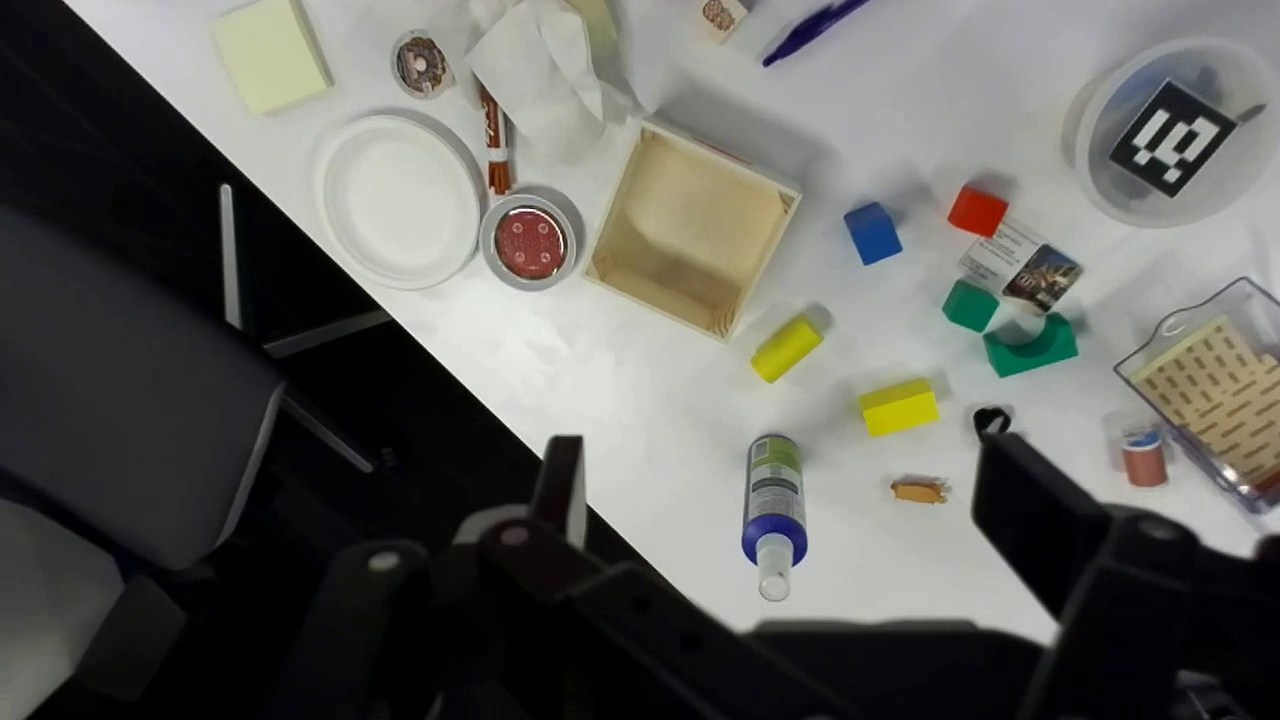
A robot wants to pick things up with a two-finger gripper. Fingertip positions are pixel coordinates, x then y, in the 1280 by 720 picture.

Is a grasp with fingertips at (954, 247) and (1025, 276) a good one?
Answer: No

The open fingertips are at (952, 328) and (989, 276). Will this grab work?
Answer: Yes

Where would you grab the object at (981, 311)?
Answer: [[916, 310], [1019, 290]]

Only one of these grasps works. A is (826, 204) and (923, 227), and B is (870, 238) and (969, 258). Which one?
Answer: A

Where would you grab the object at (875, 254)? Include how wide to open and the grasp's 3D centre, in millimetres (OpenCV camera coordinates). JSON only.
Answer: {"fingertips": [[841, 245], [904, 216]], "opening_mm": 50, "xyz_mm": [177, -105, 570]}

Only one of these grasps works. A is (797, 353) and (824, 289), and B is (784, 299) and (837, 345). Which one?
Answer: B

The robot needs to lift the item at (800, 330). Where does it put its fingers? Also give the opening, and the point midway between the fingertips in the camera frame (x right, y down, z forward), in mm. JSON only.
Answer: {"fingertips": [[774, 307], [798, 378]], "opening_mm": 70, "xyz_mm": [124, -20, 641]}

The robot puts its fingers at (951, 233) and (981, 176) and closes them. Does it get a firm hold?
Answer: Yes

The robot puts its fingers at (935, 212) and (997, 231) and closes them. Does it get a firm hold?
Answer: Yes

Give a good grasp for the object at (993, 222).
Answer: [[938, 173], [1007, 242]]

